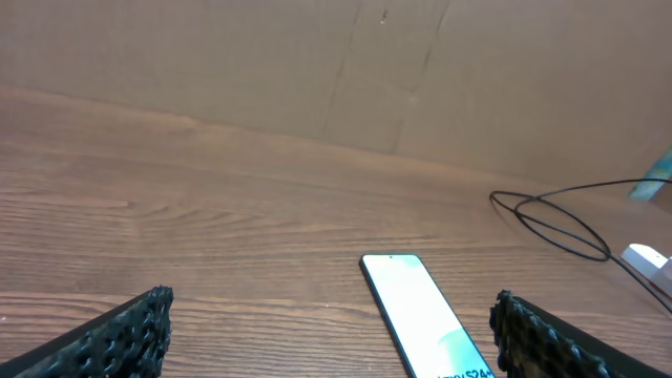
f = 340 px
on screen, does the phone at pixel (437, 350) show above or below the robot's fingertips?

below

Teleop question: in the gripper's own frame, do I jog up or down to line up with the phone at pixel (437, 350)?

down

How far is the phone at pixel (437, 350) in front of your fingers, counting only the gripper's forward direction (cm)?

13.0

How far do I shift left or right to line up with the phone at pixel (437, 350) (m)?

0.087 to the right

